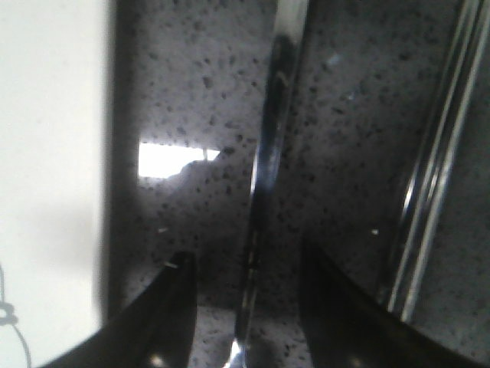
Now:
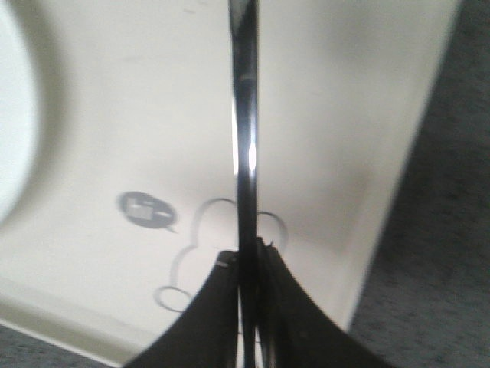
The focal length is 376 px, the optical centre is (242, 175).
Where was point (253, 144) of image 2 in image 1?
moved
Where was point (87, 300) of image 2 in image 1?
out of view
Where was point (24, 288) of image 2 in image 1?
out of view
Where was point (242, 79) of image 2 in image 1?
moved
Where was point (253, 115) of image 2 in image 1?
moved
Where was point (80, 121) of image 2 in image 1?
out of view
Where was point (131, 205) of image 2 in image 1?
out of view
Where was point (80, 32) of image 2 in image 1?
out of view
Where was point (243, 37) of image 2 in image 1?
moved
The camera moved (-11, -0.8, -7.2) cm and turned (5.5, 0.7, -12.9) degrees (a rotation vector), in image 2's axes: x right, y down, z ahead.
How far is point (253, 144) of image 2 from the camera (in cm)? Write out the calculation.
Match in image 1: it moved, so can't triangulate
Depth by eye ≈ 8.8 cm
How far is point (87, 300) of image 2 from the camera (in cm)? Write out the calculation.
Match in image 1: out of view, so can't triangulate
Depth by eye ≈ 21.2 cm
